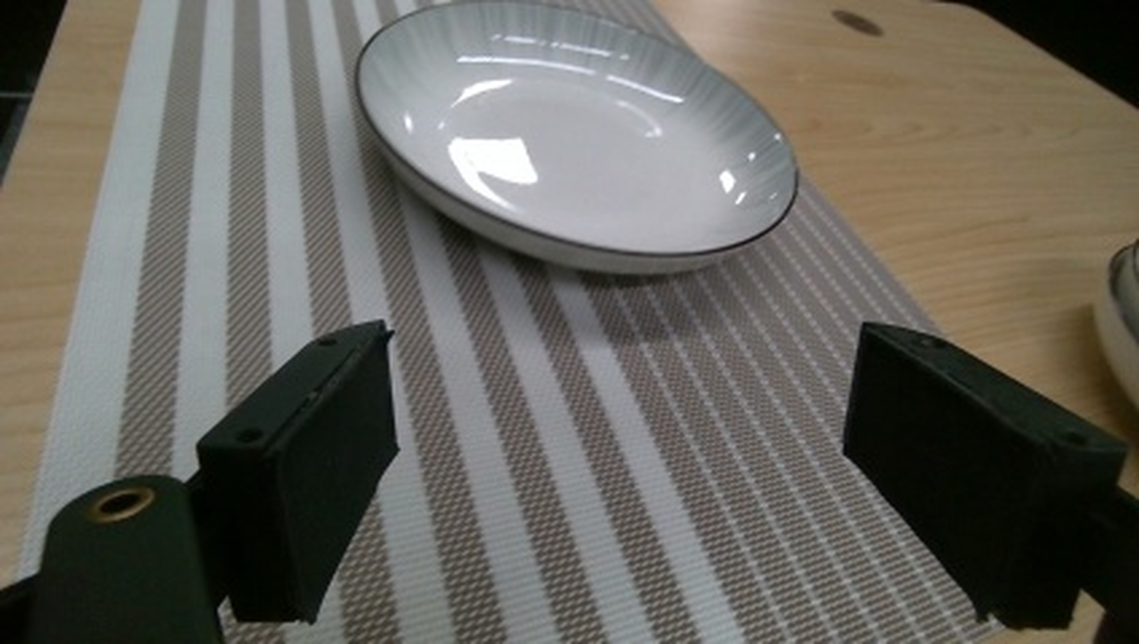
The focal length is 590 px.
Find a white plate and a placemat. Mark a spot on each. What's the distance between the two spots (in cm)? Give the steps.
White plate: pixel (578, 140), depth ≈ 26.7 cm
Placemat: pixel (627, 503), depth ≈ 16.0 cm
Offset across the image ≈ 13.3 cm
Depth offset = 26.7 − 16.0 = 10.7 cm
Distance = √(offset across the image² + depth offset²) = √(13.3² + 10.7²) = 17.1 cm
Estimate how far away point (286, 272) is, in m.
0.183
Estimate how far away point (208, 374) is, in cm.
15.5
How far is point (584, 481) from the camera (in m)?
0.161
